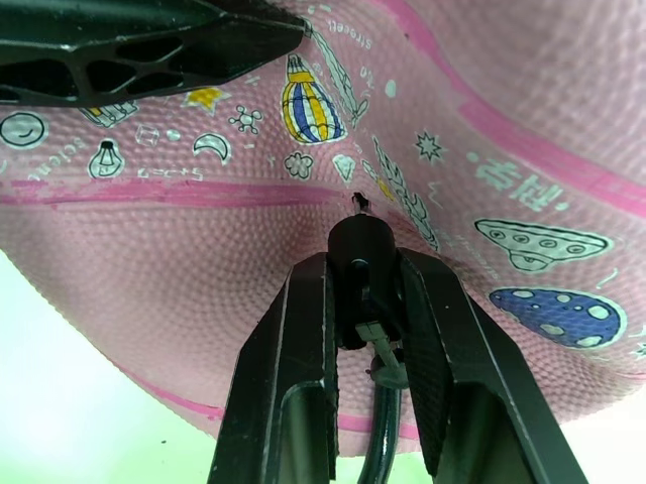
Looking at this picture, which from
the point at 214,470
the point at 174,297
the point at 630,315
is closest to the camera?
the point at 214,470

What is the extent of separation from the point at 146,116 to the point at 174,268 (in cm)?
3.6

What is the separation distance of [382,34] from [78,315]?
0.093 metres

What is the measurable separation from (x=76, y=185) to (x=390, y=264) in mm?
71

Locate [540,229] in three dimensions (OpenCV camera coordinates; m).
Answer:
(0.037, -0.002, 0.068)

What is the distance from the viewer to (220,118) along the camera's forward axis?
3.78 inches

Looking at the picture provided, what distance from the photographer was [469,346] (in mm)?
64

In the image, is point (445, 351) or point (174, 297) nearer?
point (445, 351)

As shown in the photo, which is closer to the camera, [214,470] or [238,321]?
[214,470]

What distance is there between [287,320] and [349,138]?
5.7cm

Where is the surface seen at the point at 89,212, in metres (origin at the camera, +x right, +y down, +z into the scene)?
(-0.051, -0.006, 0.086)

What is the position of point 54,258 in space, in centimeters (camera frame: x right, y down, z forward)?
(-6.1, 0.5, 8.8)

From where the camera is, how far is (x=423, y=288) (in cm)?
7.5

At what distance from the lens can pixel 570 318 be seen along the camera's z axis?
80 millimetres

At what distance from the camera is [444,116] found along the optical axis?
2.56 inches

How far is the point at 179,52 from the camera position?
0.082 metres

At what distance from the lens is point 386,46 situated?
7.0 centimetres

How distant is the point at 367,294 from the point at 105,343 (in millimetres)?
69

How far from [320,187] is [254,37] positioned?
1.65 inches

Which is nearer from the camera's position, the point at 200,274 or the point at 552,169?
the point at 552,169

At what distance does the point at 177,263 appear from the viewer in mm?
94

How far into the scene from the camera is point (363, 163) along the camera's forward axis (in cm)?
10.7

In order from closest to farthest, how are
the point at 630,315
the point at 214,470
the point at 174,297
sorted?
the point at 214,470 → the point at 630,315 → the point at 174,297
